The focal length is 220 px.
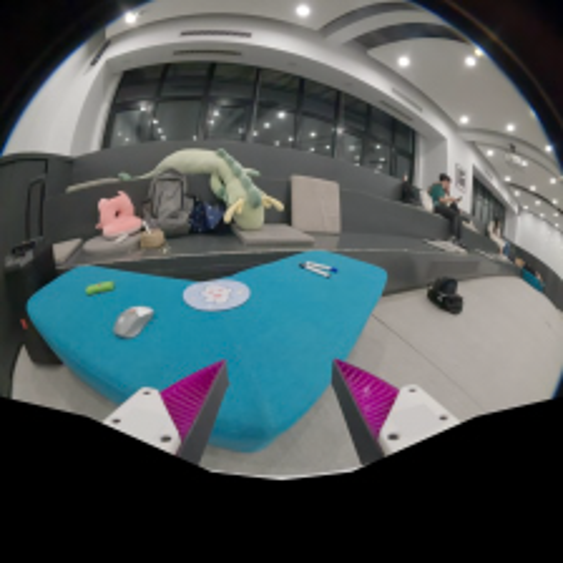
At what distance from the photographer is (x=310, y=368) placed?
1.279 ft

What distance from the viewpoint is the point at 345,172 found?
7.871ft

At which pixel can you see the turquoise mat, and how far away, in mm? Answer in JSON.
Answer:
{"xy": [240, 340], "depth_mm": 445}

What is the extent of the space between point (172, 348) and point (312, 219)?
1546 millimetres

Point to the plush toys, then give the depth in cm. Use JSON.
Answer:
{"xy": [197, 162], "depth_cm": 128.6}

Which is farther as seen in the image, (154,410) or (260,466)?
(260,466)

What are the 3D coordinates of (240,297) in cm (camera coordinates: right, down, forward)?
(-11.7, 4.8, 61.0)

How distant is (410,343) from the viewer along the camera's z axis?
3.846 feet

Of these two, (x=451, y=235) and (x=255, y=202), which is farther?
(x=451, y=235)

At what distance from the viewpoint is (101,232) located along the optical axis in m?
1.13

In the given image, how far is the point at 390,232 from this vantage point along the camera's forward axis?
2.32 m

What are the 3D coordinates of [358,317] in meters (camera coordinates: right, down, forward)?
(0.212, 0.104, 0.582)

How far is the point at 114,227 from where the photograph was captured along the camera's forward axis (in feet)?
3.27

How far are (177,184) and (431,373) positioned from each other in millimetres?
1873

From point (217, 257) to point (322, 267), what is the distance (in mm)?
496

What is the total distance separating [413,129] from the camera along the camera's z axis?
3509mm

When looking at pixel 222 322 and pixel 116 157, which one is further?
pixel 116 157

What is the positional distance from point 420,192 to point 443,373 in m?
3.00

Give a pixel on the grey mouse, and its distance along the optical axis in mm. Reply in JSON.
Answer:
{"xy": [134, 320], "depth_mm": 407}

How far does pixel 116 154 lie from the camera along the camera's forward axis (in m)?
1.32
